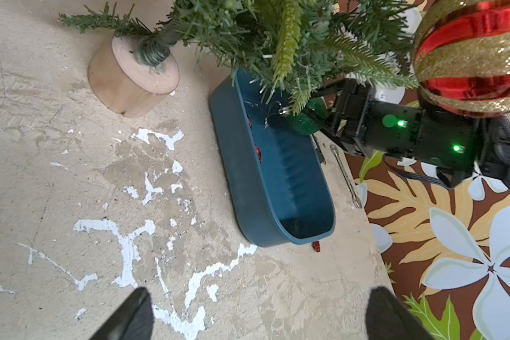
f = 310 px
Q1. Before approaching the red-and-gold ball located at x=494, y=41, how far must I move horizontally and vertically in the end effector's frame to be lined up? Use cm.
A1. right by 11.6, then up by 5.6

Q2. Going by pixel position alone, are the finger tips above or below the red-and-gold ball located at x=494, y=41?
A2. below

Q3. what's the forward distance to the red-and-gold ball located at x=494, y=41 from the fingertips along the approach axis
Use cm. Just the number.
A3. 9.3

